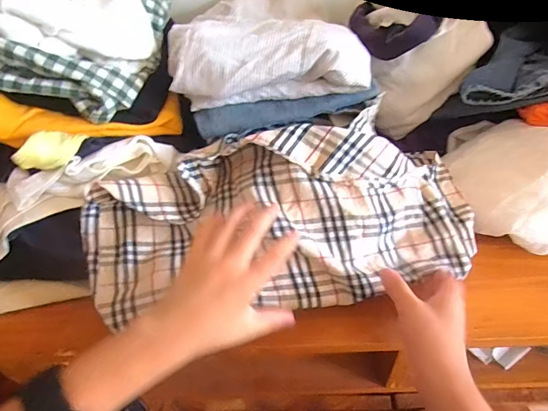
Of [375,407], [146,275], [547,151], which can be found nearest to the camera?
[146,275]

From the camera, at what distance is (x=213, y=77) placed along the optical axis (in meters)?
0.367

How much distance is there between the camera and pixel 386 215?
1.166 ft

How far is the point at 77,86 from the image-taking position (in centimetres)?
36.2

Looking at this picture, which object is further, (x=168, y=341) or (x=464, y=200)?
(x=464, y=200)

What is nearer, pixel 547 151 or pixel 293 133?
pixel 293 133

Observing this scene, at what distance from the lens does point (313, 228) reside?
35.0 centimetres

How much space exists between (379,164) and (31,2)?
371 millimetres

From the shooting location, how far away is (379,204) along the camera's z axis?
0.356 meters

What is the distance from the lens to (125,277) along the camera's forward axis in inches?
13.46

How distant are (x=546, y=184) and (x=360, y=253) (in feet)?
0.690

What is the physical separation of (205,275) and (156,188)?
132mm

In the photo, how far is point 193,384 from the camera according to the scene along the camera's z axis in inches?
20.10

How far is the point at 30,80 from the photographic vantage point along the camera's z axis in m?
0.352

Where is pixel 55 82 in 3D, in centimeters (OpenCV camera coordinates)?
(-21.4, -12.0, 35.6)

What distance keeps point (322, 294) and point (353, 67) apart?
0.755 feet

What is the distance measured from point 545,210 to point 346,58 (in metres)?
0.259

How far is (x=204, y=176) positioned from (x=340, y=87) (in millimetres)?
174

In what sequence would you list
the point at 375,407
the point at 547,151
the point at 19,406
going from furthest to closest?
the point at 375,407
the point at 547,151
the point at 19,406

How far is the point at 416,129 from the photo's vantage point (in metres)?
0.560

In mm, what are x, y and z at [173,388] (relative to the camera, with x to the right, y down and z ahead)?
(-140, 254, 503)

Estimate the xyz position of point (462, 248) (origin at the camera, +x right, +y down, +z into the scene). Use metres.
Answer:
(0.190, 0.044, 0.366)
